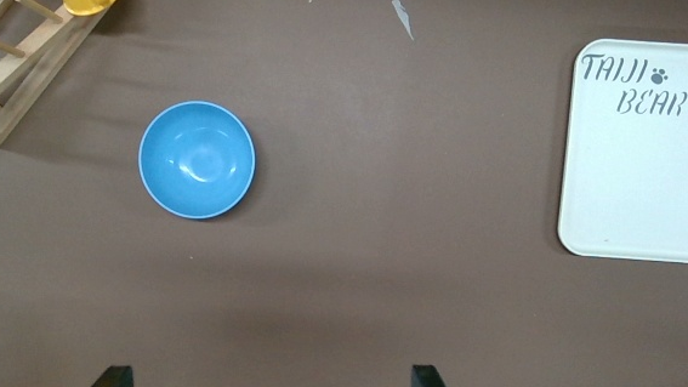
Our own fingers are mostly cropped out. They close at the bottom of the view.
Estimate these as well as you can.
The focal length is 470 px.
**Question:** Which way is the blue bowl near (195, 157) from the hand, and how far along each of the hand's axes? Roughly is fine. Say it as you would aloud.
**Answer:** left twelve centimetres, up eight centimetres and forward forty-two centimetres

